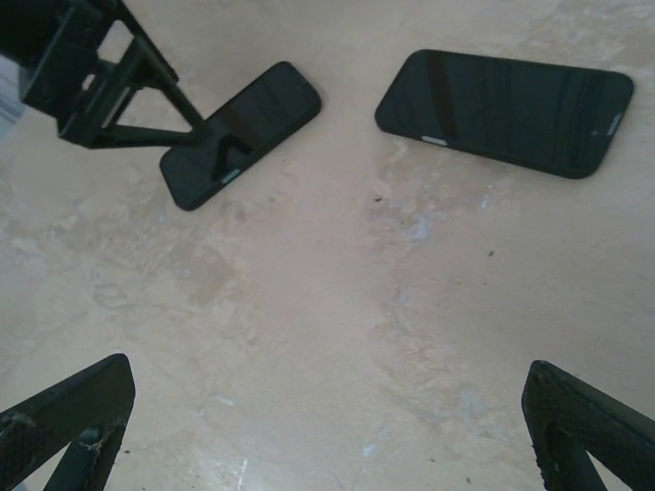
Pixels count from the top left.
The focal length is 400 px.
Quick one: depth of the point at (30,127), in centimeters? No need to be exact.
50 centimeters.
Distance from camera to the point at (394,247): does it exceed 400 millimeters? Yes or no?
No.
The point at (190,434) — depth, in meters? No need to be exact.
0.26 meters.
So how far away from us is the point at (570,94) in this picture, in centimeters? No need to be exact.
25 centimeters.
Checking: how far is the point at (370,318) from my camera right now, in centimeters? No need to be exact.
25 centimeters.
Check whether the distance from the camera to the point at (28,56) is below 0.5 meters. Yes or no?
Yes.
